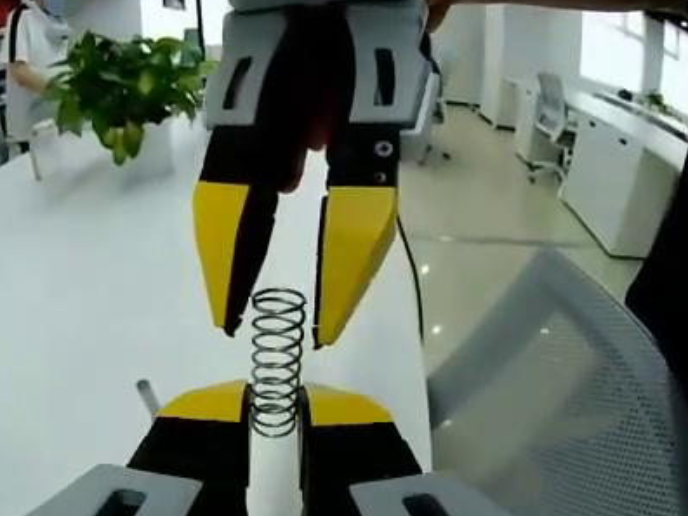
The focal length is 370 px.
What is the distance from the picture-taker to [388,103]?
0.111m

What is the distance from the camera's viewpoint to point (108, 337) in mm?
335

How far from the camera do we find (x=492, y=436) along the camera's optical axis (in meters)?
0.280

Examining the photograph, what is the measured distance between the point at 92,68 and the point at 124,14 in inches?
224.75

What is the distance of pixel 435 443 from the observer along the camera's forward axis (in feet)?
1.065

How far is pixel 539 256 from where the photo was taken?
260mm

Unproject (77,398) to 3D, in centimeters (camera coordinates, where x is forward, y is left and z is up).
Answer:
(26.4, 24.3, -14.5)

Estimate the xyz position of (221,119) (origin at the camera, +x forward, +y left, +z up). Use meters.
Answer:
(0.117, 0.042, 0.049)

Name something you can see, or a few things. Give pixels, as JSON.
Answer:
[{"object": "spring", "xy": [278, 348]}]

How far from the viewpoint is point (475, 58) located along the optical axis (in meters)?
4.528

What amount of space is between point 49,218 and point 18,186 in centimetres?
30.3

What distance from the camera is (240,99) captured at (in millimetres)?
117

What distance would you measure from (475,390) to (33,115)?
64.98 inches

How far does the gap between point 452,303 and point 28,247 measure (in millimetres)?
1580

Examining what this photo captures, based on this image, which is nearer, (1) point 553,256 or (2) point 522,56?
(1) point 553,256

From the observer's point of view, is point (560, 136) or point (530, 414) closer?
point (530, 414)

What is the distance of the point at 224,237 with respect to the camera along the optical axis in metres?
0.107

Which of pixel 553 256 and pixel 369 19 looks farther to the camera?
pixel 553 256
